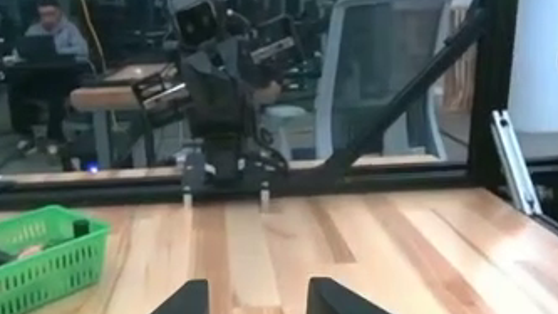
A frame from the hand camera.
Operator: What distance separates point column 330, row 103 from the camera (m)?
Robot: 1.847 meters
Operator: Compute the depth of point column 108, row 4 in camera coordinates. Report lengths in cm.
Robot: 431.8 centimeters
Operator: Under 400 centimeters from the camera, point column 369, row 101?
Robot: yes
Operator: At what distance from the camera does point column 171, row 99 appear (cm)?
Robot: 58.8 centimeters
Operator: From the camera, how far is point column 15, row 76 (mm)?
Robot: 4241 millimeters
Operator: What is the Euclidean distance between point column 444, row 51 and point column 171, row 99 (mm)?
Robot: 383 millimeters
